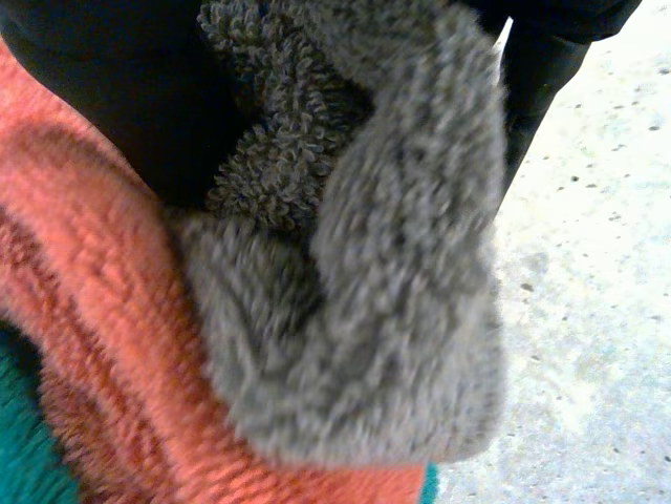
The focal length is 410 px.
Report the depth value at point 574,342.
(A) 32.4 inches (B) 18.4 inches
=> B
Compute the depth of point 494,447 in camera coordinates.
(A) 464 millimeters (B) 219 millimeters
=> A
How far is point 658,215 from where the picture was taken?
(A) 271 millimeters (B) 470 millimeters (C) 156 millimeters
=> B
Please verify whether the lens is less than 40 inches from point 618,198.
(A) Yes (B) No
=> A
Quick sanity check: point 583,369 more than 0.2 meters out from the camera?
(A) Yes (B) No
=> A
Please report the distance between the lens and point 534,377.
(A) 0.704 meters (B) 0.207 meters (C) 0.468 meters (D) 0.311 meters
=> C
